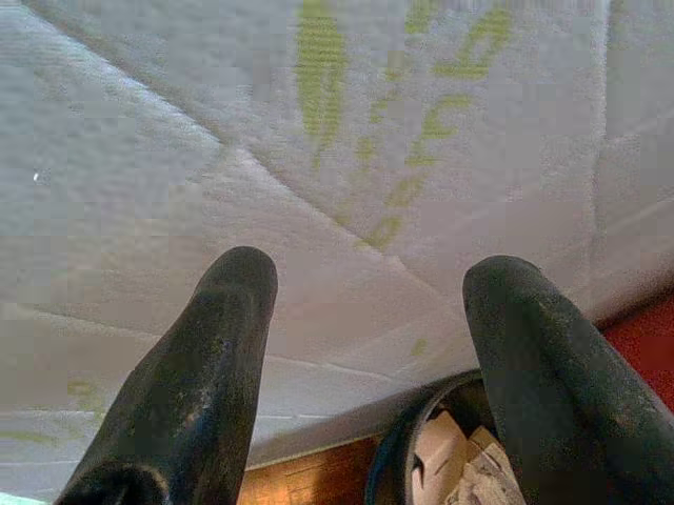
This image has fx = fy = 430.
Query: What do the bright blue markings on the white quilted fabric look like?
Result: The markings on the fabric are yellow-green, not blue, and look like lettering and a leaf-like shape.
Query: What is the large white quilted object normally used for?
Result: It looks like a mattress, which is normally used for sleeping on.
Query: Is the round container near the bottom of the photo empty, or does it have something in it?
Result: It has something in it
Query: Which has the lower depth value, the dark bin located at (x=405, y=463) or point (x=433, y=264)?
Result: Point (x=433, y=264)
